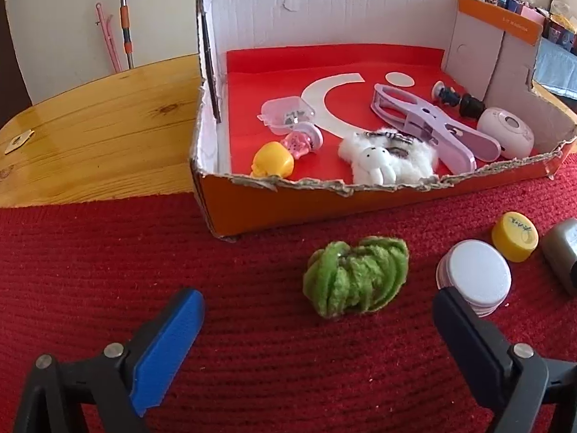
Q1. Any red knitted mat in view? Return a boolean.
A1. true

Q2. Point to a purple clip, then give the depth in millimeters. Don't guess: give "NOT_FOUND" if it isn't shown.
A2. [427, 120], 184 mm

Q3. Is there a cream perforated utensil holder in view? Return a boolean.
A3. false

Q4. Point to the yellow toy, then give the depth in millimeters. Don't guess: give "NOT_FOUND" if it isn't shown.
A4. [272, 161], 149 mm

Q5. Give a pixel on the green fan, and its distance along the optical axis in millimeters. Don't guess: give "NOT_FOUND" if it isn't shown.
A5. NOT_FOUND

